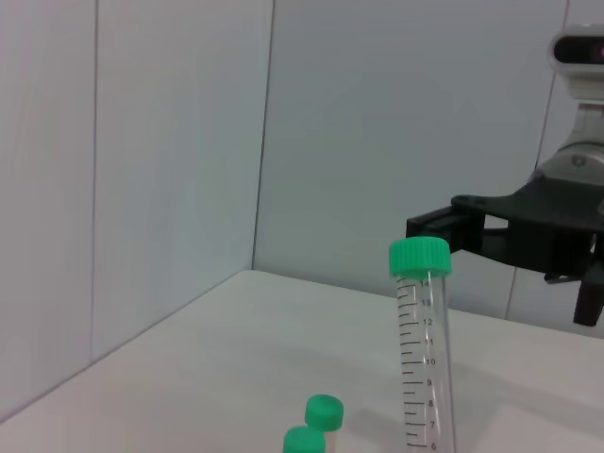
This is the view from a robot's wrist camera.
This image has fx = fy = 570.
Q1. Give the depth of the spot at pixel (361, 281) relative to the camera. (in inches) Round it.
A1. Somewhere near 35 inches.

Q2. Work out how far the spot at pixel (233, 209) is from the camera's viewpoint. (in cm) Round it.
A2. It's about 81 centimetres away.

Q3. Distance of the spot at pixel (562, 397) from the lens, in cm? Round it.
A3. It's about 61 centimetres away.

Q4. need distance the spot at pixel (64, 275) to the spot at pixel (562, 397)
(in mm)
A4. Looks like 509 millimetres.

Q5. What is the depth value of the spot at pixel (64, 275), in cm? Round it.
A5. The camera is 50 centimetres from the spot at pixel (64, 275).

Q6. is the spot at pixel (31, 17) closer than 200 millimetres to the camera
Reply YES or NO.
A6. NO

